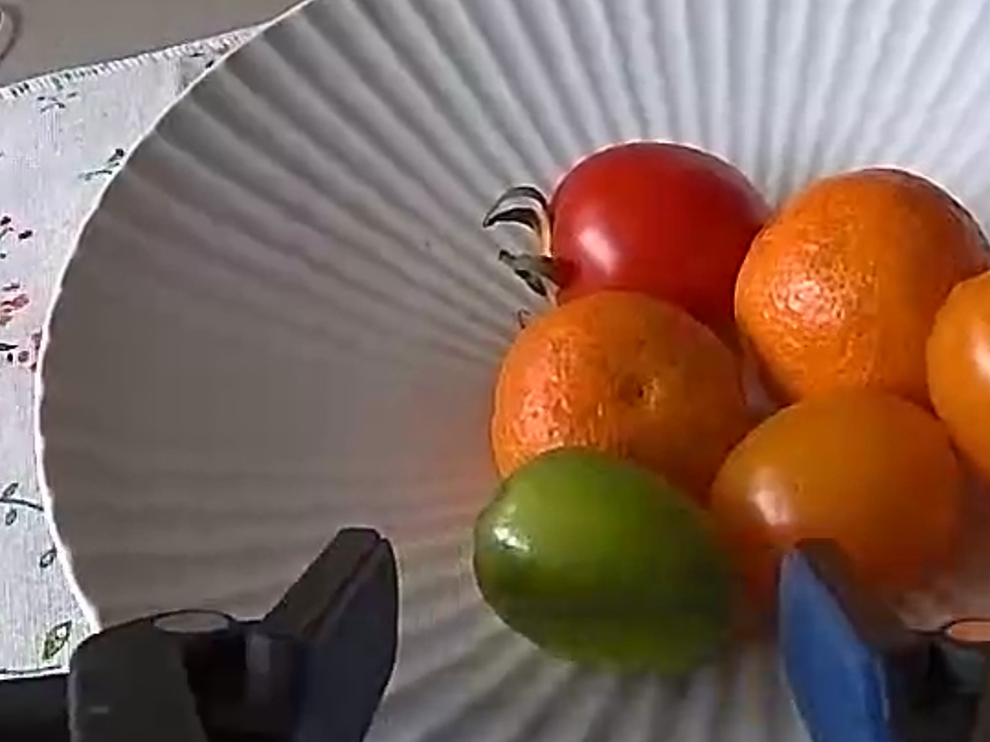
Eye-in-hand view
I'm wondering whether the green fruit @ (603, 566) is less wide than 21 mm. Answer: nope
How far is the white ribbed bowl @ (285, 316) from where the picture was taken, in mm? Answer in a sentence. Answer: The white ribbed bowl @ (285, 316) sits about 221 mm away.
